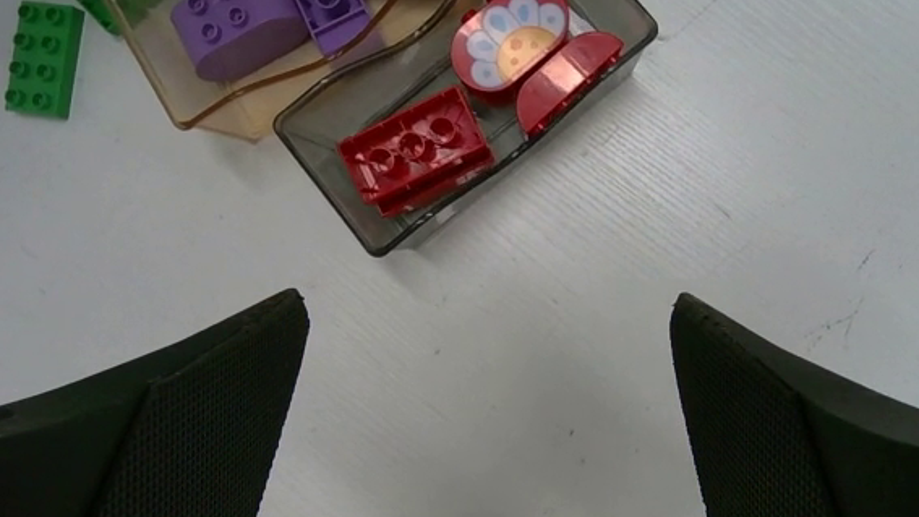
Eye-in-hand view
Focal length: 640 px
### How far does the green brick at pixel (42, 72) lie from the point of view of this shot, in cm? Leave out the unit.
35.3

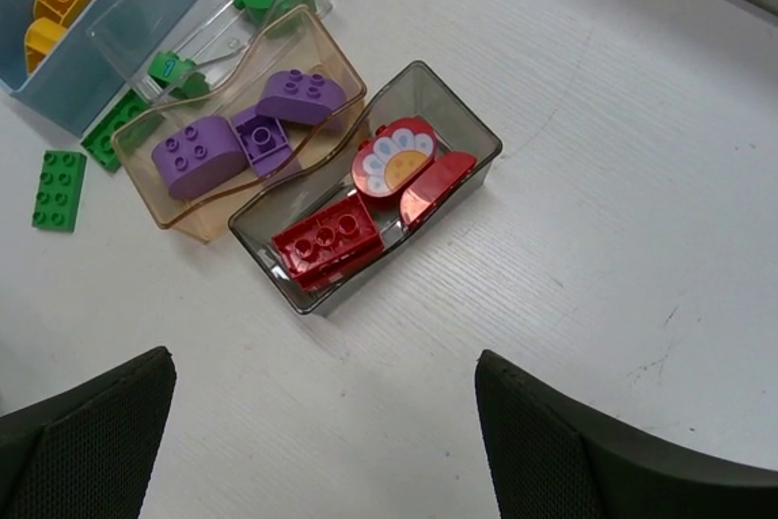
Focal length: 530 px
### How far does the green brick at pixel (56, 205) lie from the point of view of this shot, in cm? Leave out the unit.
41.8

